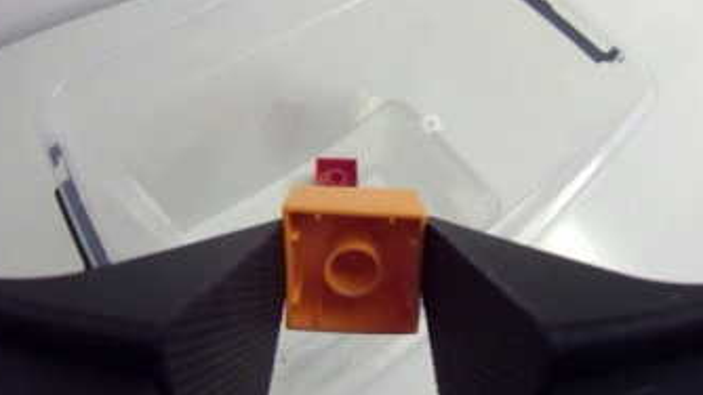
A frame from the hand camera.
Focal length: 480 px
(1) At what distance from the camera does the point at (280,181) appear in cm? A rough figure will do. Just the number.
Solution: 38
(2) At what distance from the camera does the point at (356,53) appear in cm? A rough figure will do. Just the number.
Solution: 32
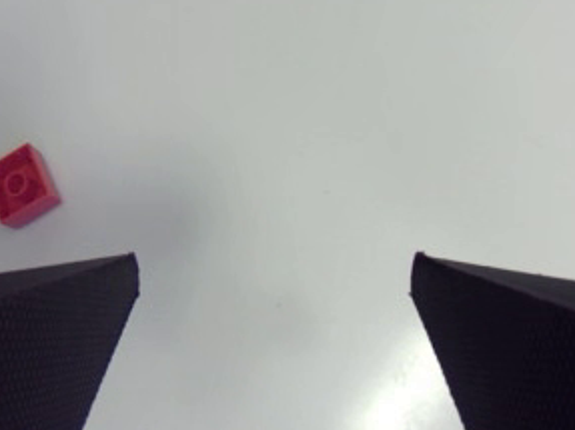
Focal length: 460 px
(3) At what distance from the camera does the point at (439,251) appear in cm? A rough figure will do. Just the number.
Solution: 24
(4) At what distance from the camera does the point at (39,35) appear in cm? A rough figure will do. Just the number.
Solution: 24
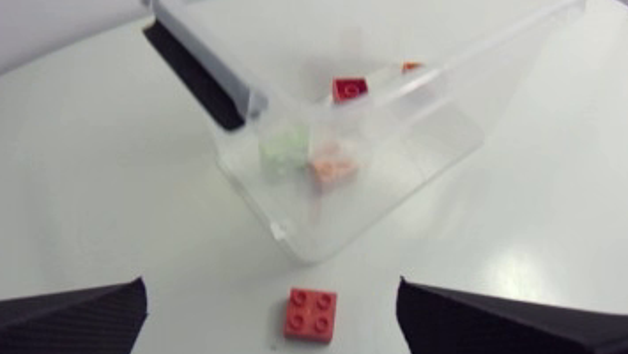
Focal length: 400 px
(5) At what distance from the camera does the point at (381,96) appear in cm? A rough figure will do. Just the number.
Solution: 14
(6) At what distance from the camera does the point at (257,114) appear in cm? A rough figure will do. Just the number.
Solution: 15
